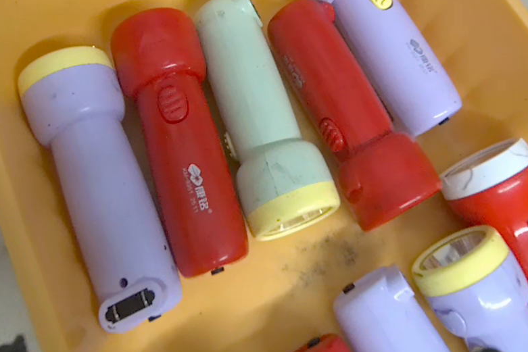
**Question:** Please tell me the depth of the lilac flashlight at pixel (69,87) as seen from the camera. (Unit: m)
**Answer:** It's 0.206 metres away.

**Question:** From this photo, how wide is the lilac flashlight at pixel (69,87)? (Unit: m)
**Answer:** 0.034 metres, roughly.

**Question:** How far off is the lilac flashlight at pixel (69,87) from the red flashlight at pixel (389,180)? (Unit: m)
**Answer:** It comes to 0.153 metres.

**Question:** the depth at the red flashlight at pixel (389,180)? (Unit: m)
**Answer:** 0.215 metres or so.

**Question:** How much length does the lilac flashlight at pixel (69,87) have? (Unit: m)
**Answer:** About 0.118 metres.

